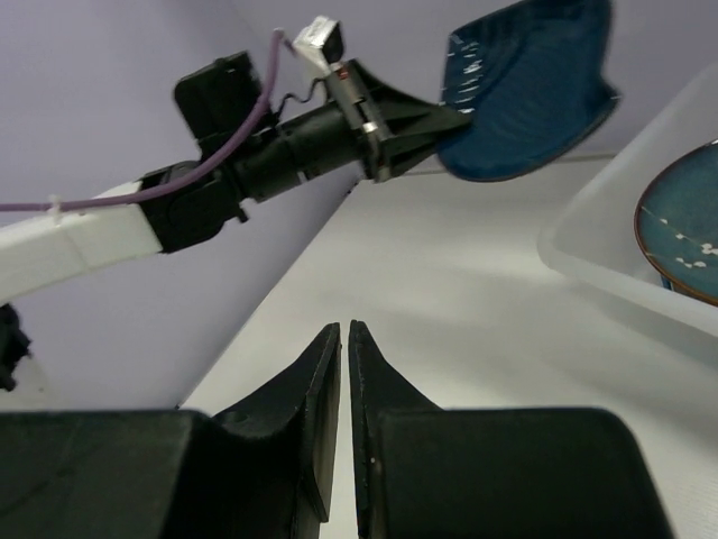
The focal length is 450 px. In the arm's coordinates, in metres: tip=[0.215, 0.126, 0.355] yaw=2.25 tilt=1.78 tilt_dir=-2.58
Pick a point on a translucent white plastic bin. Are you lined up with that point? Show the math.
Translucent white plastic bin: pixel (589, 244)
Spot straight below the gripper: below the image
Error right in the image ≈ 0.131 m
Error up in the image ≈ 0.269 m
Image right, in the arm's axes = (cos(yaw), sin(yaw)) = (cos(2.25), sin(2.25)) = (-0.628, 0.778)
Image up, in the arm's axes = (-sin(yaw), cos(yaw)) = (-0.778, -0.628)
Move = error right × image right + error up × image up = 0.131 × (-0.628, 0.778) + 0.269 × (-0.778, -0.628) = (-0.292, -0.067) m
New position = tip + move = (0.215, 0.126) + (-0.292, -0.067) = (-0.077, 0.059) m
Distance to move = √((-0.292)² + (-0.067)²) = 0.300 m
Lined up (within 0.02 m)? 0.300 ≥ 0.02, so no
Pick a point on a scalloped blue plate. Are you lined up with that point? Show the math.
Scalloped blue plate: pixel (524, 66)
Spot straight below the gripper: below the image
Error right in the image ≈ 0.129 m
Error up in the image ≈ 0.266 m
Image right, in the arm's axes = (cos(yaw), sin(yaw)) = (cos(2.25), sin(2.25)) = (-0.628, 0.778)
Image up, in the arm's axes = (-sin(yaw), cos(yaw)) = (-0.778, -0.628)
Move = error right × image right + error up × image up = 0.129 × (-0.628, 0.778) + 0.266 × (-0.778, -0.628) = (-0.288, -0.067) m
New position = tip + move = (0.215, 0.126) + (-0.288, -0.067) = (-0.073, 0.059) m
Distance to move = √((-0.288)² + (-0.067)²) = 0.296 m
Lined up (within 0.02 m)? 0.296 ≥ 0.02, so no
